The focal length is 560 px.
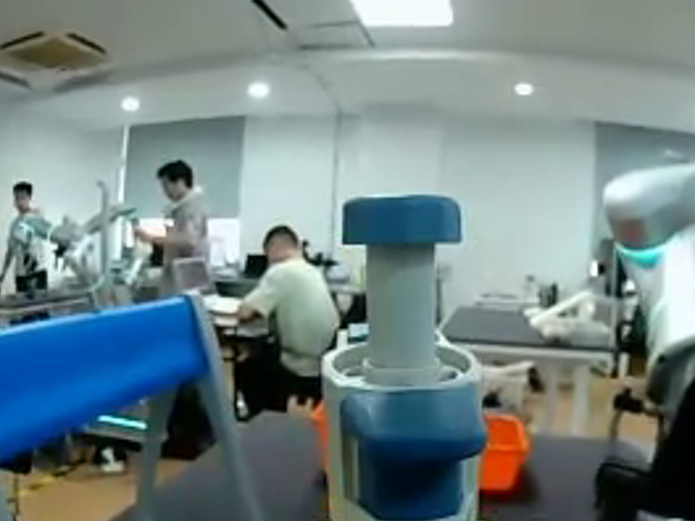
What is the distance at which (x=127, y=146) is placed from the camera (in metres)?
6.332

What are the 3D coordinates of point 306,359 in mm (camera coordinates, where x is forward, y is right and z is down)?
(2706, -202, 481)

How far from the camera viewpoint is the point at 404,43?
399.3cm

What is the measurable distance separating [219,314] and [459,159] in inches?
141.73

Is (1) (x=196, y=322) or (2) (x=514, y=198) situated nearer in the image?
(1) (x=196, y=322)

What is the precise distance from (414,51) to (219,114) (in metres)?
2.656

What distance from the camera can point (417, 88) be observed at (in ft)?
15.861

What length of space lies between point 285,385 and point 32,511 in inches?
55.12

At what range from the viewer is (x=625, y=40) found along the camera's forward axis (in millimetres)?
3398

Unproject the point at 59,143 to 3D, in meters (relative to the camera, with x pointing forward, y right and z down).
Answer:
(5.504, -3.178, -1.350)

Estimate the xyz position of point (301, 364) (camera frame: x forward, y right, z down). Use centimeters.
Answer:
(271.3, -22.9, 50.8)

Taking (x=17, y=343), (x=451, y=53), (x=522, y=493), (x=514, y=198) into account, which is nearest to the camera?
(x=17, y=343)

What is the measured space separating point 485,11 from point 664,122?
9.185 feet

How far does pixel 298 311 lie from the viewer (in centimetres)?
268.8

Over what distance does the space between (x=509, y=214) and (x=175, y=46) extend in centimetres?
352.4

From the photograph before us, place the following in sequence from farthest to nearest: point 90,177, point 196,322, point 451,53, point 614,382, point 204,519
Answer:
point 90,177
point 614,382
point 451,53
point 204,519
point 196,322

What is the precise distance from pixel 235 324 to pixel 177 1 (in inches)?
84.13

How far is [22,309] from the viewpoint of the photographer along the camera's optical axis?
2801 millimetres

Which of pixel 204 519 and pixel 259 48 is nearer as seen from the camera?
pixel 204 519

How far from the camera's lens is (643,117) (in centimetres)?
482.2

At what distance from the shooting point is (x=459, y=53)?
12.902ft

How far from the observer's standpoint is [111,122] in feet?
19.288
